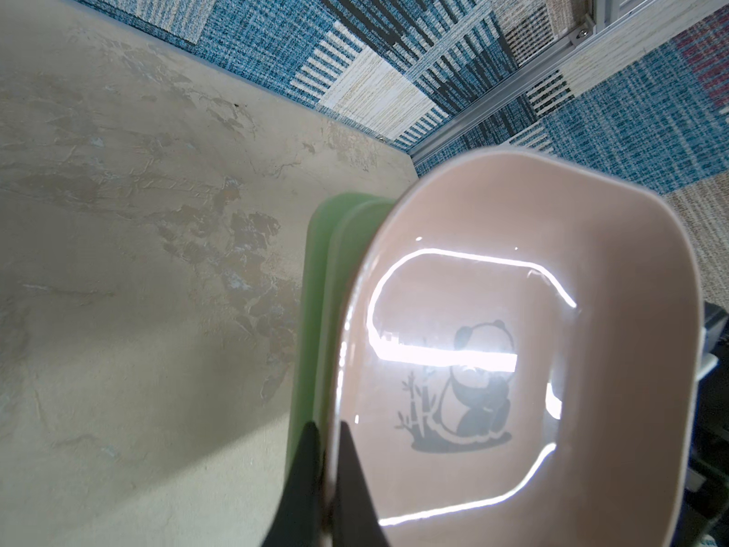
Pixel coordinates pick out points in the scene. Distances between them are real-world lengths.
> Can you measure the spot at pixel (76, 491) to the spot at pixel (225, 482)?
about 8.4 cm
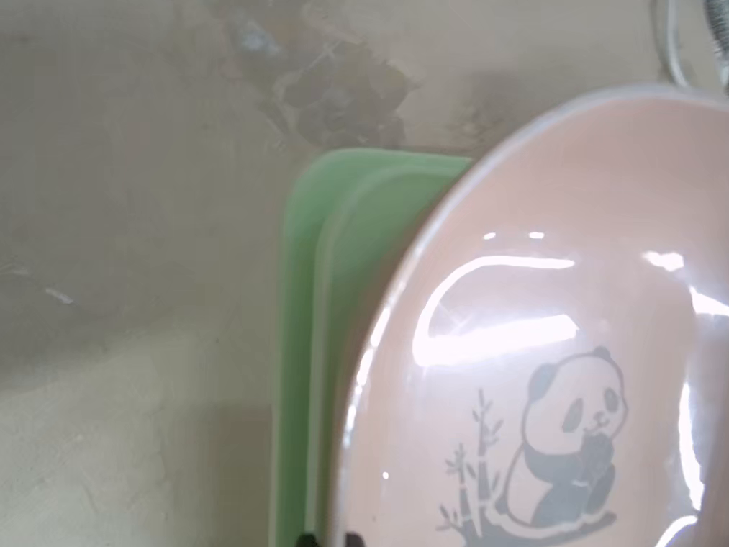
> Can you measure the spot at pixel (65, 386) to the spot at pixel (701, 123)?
about 19.4 cm
